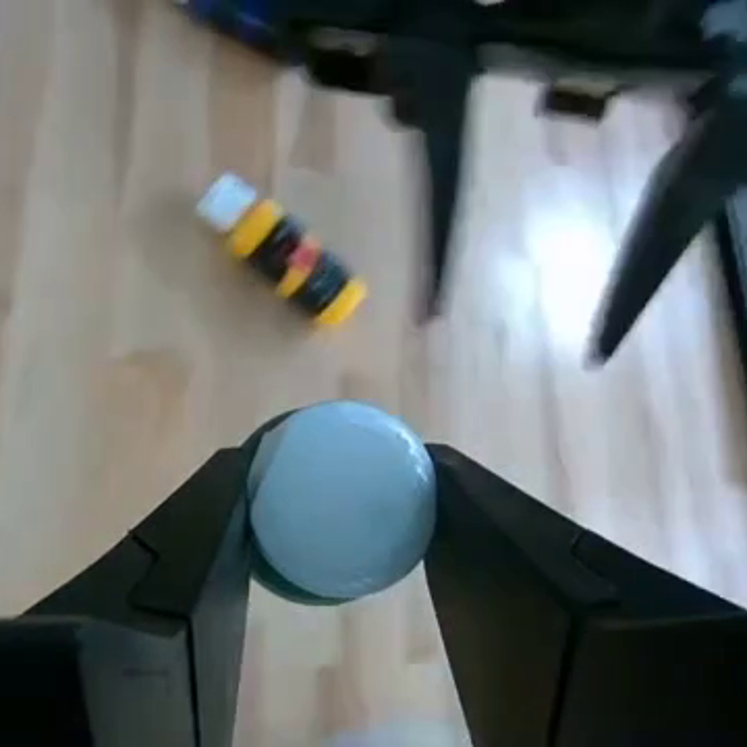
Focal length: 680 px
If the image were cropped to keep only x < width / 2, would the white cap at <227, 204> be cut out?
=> No.
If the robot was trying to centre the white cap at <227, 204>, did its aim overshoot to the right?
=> Yes.
